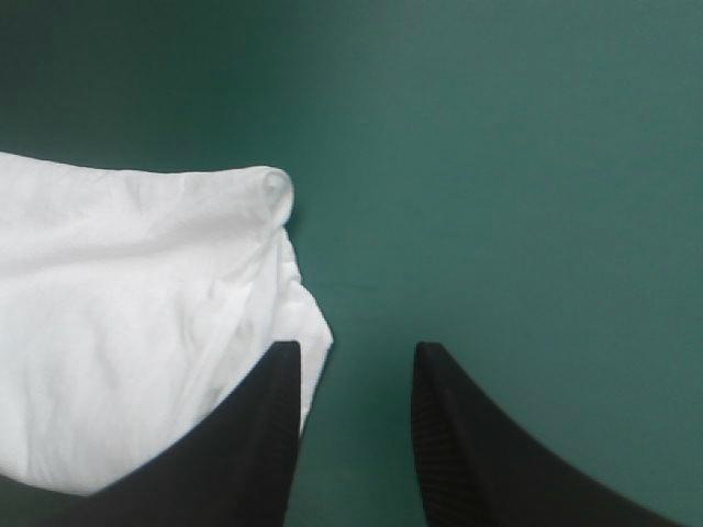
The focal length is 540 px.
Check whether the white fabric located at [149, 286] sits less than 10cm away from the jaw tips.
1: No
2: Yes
1

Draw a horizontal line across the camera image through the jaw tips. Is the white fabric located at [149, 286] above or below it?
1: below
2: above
2

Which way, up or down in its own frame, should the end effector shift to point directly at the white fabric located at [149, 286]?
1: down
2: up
1

